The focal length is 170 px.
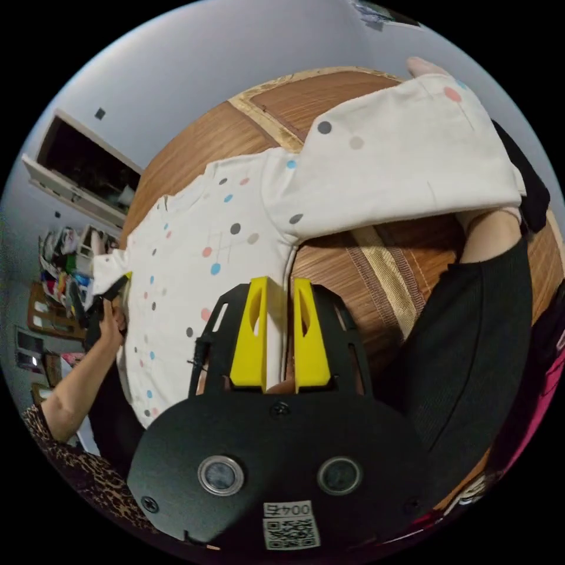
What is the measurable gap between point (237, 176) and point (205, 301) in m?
0.27

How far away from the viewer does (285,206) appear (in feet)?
0.70

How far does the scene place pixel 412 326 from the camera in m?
0.16

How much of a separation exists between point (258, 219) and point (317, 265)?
0.12 meters

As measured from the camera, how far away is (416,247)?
0.579 feet

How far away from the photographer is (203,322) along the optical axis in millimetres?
251

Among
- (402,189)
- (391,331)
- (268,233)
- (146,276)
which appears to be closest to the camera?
(402,189)

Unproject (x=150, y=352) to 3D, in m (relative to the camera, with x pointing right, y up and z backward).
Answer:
(-0.318, -0.154, -0.297)

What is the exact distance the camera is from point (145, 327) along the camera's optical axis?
0.32 metres

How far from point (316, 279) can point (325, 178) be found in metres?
0.13

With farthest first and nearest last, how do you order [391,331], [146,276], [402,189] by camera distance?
[146,276], [391,331], [402,189]

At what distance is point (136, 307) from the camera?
1.167 ft

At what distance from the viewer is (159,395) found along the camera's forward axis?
261mm

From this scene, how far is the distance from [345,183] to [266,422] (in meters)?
0.22

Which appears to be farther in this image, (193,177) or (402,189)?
(193,177)

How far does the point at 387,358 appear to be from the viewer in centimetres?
16.4

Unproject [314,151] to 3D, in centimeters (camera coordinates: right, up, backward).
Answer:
(4.2, 19.3, -18.7)

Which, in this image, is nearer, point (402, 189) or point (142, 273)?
point (402, 189)

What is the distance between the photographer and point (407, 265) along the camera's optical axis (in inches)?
6.93

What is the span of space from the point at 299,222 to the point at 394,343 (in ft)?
0.60

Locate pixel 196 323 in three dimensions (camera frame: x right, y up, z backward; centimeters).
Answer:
(-15.3, -6.3, -25.7)

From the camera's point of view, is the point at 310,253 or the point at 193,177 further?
the point at 193,177

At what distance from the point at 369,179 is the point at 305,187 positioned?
0.09 metres
